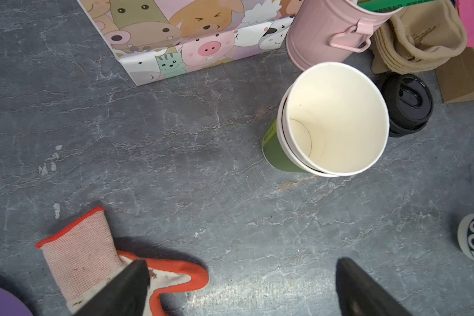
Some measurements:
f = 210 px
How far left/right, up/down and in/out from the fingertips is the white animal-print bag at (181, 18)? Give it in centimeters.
In the end effector's own frame, reaching the white animal-print bag at (181, 18) takes a move of 4.9 cm to the left, 10.5 cm up and 15.4 cm forward.
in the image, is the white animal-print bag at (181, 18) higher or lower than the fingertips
The white animal-print bag at (181, 18) is higher in the image.
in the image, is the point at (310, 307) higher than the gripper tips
No.
